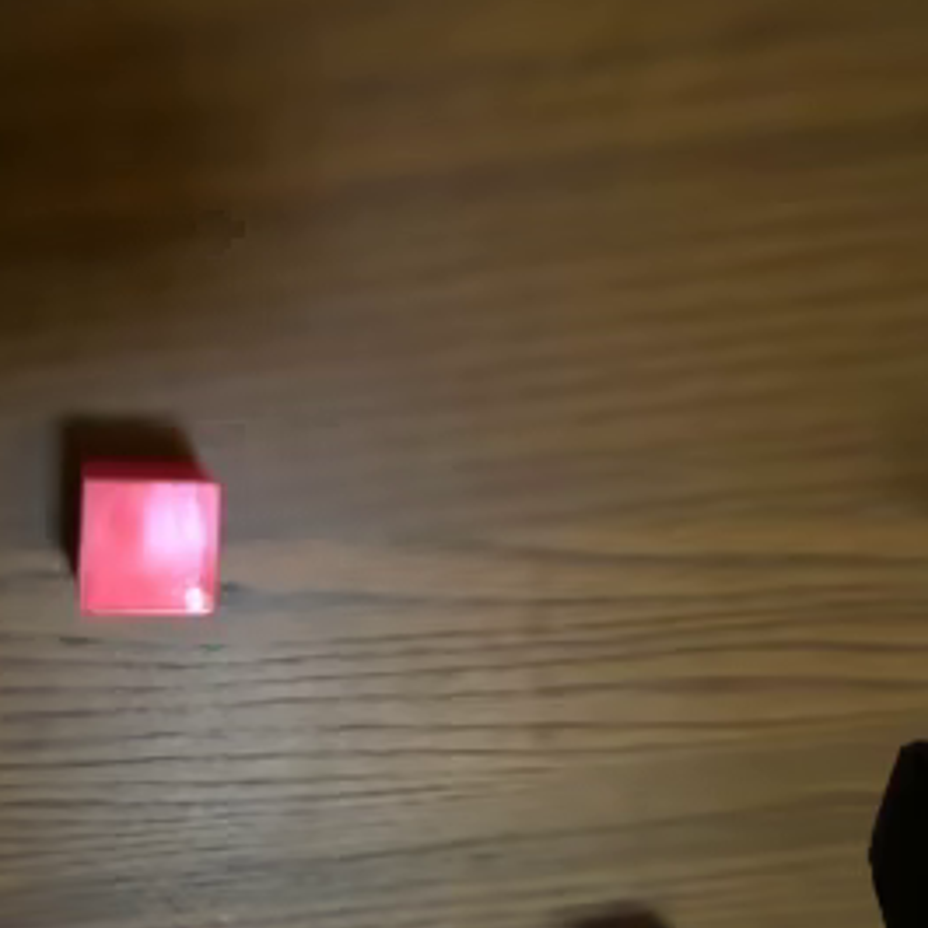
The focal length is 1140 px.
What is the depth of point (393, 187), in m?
0.259
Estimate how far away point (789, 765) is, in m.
0.285
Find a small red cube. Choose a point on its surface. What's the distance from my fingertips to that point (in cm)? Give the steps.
Where the fingertips would meet: pixel (318, 808), depth ≈ 9.6 cm
Small red cube: pixel (148, 541), depth ≈ 22.2 cm
Ahead = object depth - fingertip depth = 22.2 - 9.6 = 12.6 cm
Right of the fingertips ≈ -3.3 cm
Down from the fingertips ≈ -0.6 cm
Total distance = sqrt(ahead^2 + right^2 + down^2) = sqrt(12.6^2 + (-3.3)^2 + (-0.6)^2) = 13.0 cm
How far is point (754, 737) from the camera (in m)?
0.282
